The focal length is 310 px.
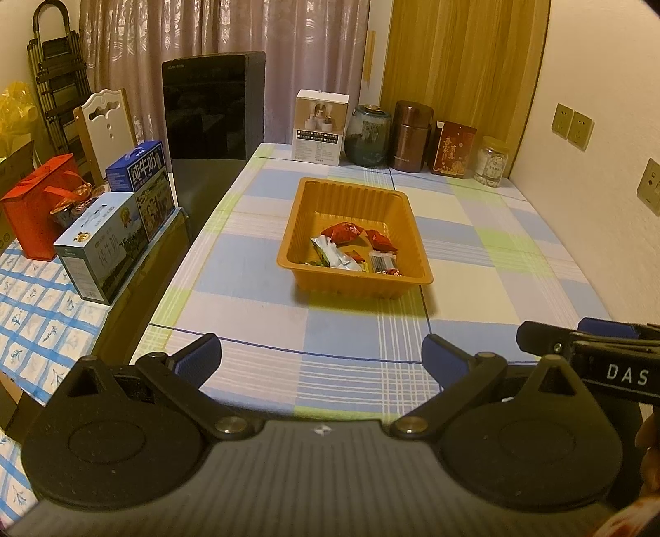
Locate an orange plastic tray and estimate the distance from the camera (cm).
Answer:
(322, 198), 61.4 cm

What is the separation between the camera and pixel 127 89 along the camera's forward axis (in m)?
1.495

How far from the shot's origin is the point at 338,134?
2.522 ft

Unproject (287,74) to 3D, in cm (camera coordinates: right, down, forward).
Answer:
(-19.1, -105.4, 151.6)

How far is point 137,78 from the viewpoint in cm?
145.4

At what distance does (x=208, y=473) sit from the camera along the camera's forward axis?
0.044 m

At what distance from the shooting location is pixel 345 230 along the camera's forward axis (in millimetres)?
543

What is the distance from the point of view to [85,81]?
140.7cm

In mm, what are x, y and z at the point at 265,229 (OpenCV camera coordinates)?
(-105, -58, 571)

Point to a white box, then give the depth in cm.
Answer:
[322, 126], 75.8 cm

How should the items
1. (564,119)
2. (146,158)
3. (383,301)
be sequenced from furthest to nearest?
(146,158), (564,119), (383,301)

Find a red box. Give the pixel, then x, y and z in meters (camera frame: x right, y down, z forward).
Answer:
[454,150], at (0.391, -0.325, 0.805)

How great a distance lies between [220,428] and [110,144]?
1563mm

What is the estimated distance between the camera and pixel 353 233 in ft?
1.790

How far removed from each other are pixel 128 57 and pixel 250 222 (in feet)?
5.946

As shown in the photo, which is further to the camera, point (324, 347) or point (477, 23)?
point (477, 23)

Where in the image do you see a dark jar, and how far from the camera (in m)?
(368, 134), 0.789 m

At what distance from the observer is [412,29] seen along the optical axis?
0.663 metres

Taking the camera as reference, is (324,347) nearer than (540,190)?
Yes

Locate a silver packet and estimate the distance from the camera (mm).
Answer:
[330,254], 489 mm

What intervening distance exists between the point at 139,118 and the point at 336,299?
2028 millimetres

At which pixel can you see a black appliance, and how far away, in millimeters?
(213, 110), 912 millimeters

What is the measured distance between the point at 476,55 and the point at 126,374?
103.4 centimetres
